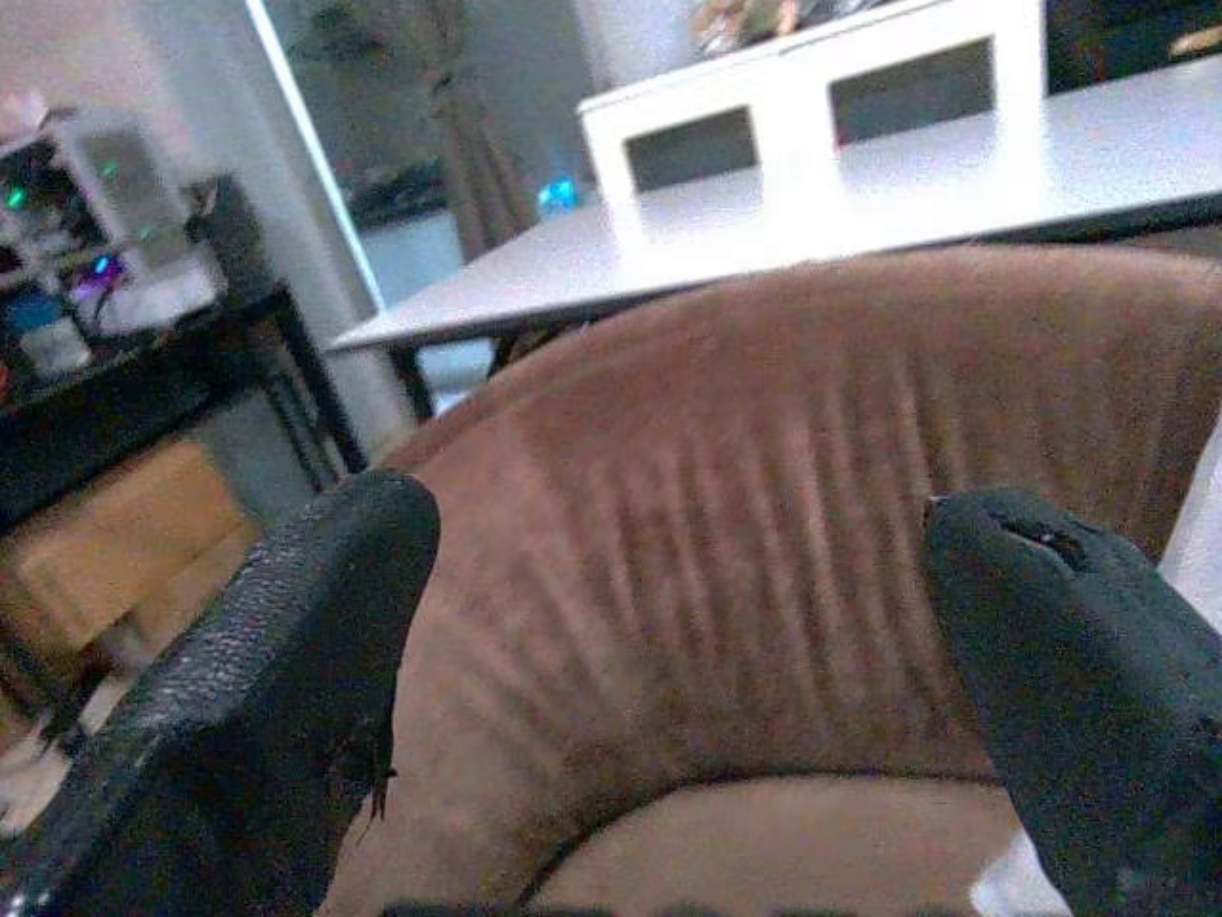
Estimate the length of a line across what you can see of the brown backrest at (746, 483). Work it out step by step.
Physical size ≈ 39.7 cm
Endpoints: (698, 293), (819, 771)
Size in the image = √((819 - 698)² + (771 - 293)²) = 493 px
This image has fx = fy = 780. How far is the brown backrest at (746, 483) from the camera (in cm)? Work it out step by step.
Distance from the camera = focal length · physical size / size in the image = 780 · 39.7 / 493 = 62.8 cm
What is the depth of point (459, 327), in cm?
86.7
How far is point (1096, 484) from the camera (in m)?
0.48
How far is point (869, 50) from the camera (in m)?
1.12
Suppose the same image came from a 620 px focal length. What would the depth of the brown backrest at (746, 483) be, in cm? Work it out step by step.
Distance from the camera = focal length · physical size / size in the image = 620 · 39.7 / 493 = 49.9 cm
